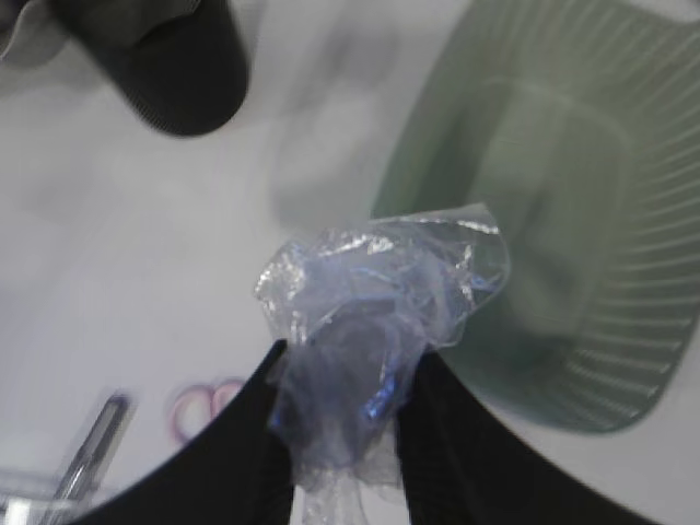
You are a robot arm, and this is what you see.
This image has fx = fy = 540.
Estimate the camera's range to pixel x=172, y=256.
Roughly 33.2 centimetres.
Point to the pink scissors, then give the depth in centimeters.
x=202, y=408, 31.5 centimetres
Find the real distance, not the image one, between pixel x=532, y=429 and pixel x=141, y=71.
Roughly 29.2 centimetres.
